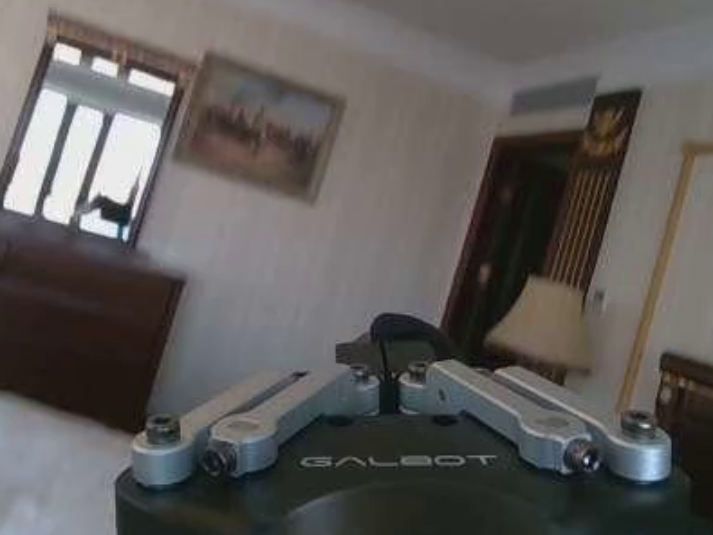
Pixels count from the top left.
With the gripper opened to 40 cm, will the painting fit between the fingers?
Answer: No.
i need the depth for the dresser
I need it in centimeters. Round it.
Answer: 295 cm.
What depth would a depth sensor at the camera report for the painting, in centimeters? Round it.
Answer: 374 cm.
